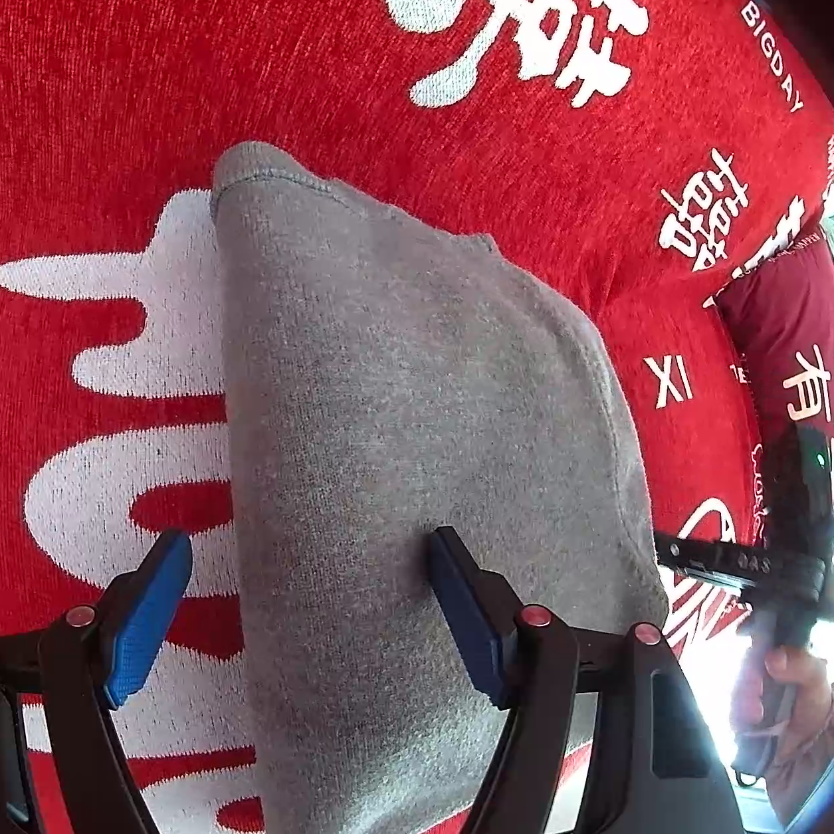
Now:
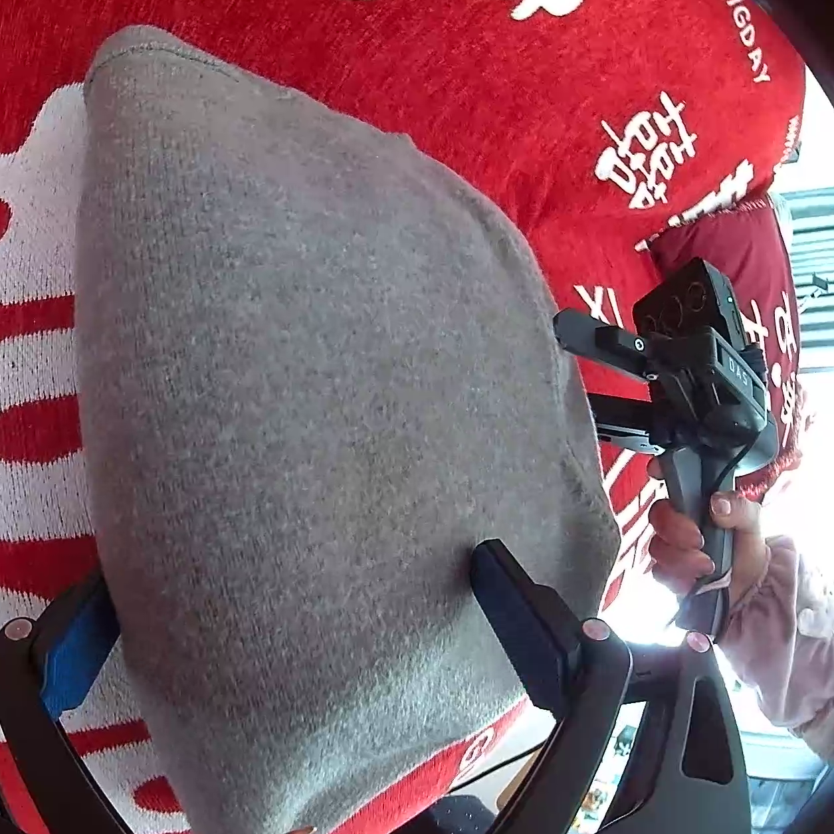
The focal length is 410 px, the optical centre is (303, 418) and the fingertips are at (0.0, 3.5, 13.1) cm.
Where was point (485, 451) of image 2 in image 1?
[548, 540]
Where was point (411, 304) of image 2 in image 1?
[489, 427]
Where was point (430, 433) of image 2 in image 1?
[500, 529]
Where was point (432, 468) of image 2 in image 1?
[500, 557]
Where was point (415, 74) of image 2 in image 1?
[491, 172]
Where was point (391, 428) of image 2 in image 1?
[467, 528]
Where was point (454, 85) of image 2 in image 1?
[526, 178]
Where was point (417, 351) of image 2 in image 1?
[493, 465]
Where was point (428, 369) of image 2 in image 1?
[502, 479]
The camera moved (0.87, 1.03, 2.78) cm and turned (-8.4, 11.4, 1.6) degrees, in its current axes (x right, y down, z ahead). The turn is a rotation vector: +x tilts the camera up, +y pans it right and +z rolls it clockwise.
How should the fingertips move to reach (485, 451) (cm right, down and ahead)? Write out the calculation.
In image 1: (548, 540)
Lens distortion: too large to triangulate
Depth by eye: about 13.5 cm
Right of the camera: about 6.5 cm
Down from the camera: about 1.2 cm
Offset = (right, down, depth) - fingertips = (6.5, 1.2, 13.5) - (0.0, 3.5, 13.1) = (6.5, -2.3, 0.4) cm
Between the fingers? no
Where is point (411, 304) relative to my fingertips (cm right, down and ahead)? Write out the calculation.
In image 1: (489, 427)
Lens distortion: too large to triangulate
Depth by eye: about 13.1 cm
Right of the camera: about 3.6 cm
Down from the camera: about -3.8 cm
Offset = (right, down, depth) - fingertips = (3.6, -3.8, 13.1) - (0.0, 3.5, 13.1) = (3.6, -7.3, 0.0) cm
Between the fingers? no
